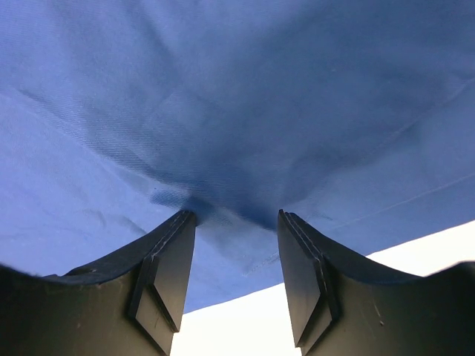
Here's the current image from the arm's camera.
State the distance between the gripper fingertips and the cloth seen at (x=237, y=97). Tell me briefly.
5.8cm.

